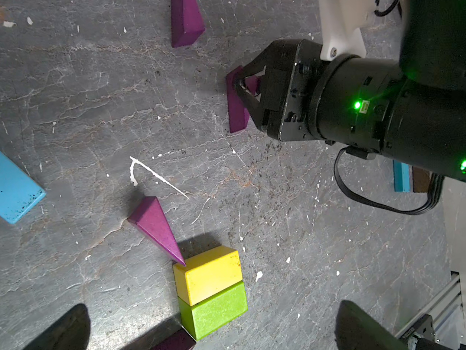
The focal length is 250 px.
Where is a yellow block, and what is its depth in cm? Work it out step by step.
Location: (212, 271)
Endpoints: (176, 288), (239, 259)
Span in the image = √((239 - 176)² + (288 - 259)²) = 69 px
Real span ≈ 6.5 cm
Depth = focal length · real span / span in the image = 250 · 6.5 / 69 = 23.6 cm
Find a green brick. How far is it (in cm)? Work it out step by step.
Location: (217, 310)
Endpoints: (182, 320), (247, 303)
Span in the image = √((247 - 182)² + (320 - 303)²) = 67 px
Real span ≈ 6.5 cm
Depth = focal length · real span / span in the image = 250 · 6.5 / 67 = 24.3 cm
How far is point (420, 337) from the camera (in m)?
0.47
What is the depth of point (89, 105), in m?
0.21
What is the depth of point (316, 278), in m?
0.35
